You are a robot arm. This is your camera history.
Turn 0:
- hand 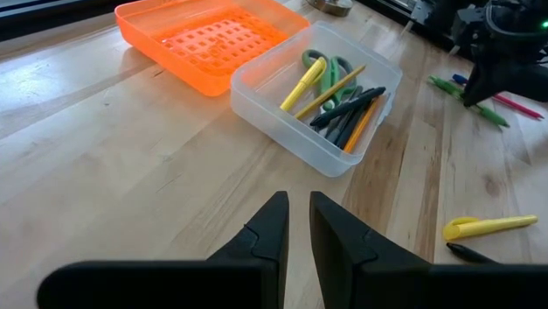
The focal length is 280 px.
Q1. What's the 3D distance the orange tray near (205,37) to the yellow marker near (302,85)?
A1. Approximately 5 inches.

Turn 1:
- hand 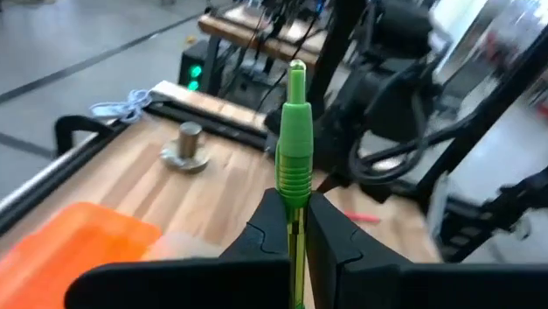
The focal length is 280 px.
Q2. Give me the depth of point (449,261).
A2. It's 32 inches away.

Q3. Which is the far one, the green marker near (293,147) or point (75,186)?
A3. I'd go with point (75,186).

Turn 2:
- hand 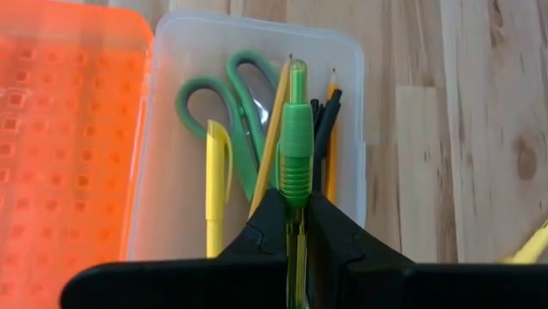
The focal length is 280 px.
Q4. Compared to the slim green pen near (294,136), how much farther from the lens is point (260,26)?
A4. Point (260,26) is 4 inches farther back.

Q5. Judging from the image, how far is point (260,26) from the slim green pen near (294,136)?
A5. roughly 5 inches

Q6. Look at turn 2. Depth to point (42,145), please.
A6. Roughly 7 inches.

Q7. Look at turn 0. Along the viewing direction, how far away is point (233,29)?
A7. It's roughly 15 inches from the lens.

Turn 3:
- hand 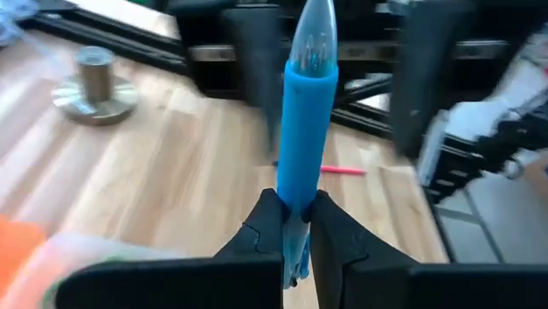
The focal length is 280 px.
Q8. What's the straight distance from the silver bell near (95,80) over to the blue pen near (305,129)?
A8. roughly 15 inches

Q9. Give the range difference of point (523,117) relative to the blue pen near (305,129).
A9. The gap is 21 inches.

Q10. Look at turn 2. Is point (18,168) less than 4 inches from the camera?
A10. no

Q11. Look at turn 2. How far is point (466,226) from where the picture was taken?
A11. It's 8 inches away.

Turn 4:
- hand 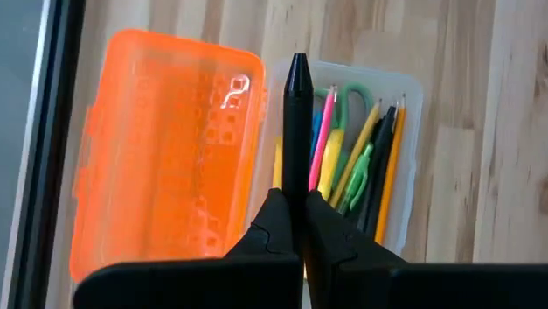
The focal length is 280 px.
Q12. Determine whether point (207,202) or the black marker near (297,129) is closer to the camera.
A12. The black marker near (297,129).

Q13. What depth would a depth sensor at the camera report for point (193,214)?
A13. Depth: 11 inches.

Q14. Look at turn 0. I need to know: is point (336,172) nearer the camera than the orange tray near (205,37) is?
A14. yes

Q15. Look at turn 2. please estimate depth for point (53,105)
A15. It's about 8 inches away.

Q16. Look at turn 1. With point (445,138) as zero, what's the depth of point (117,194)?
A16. -6 inches, approximately.

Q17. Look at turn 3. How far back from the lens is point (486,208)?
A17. About 85 inches from the camera.

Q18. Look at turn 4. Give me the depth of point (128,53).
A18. It's about 10 inches away.

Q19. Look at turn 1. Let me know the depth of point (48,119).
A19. Point (48,119) sits about 72 inches away.

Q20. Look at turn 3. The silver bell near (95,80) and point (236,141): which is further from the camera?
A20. Point (236,141) is further.

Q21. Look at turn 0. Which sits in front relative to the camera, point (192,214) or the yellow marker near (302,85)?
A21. Looks like point (192,214).

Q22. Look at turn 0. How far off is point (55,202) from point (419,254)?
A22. roughly 10 inches

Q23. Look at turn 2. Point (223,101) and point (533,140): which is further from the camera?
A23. Point (533,140) lies farther out.

